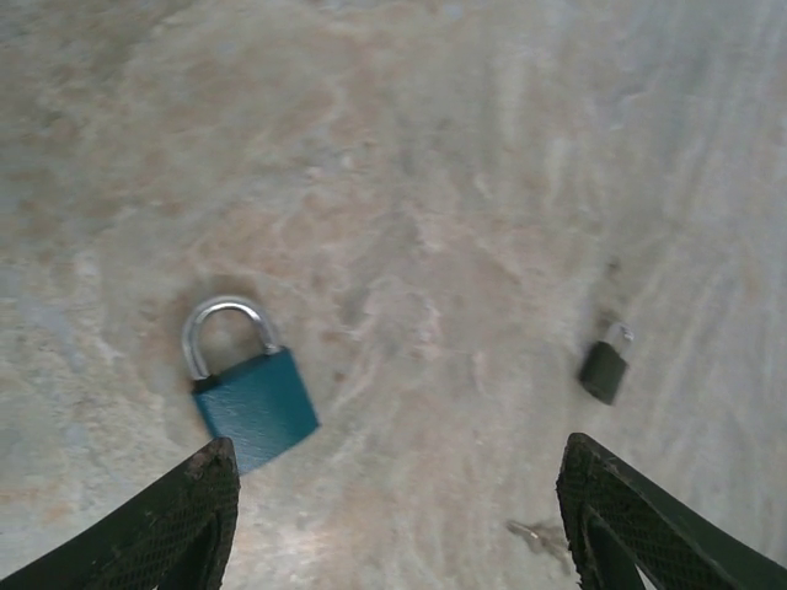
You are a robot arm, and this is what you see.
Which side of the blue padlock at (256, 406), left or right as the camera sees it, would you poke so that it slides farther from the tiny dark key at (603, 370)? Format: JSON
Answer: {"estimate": "right"}
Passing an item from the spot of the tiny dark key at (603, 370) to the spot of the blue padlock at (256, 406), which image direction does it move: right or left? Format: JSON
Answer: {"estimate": "left"}
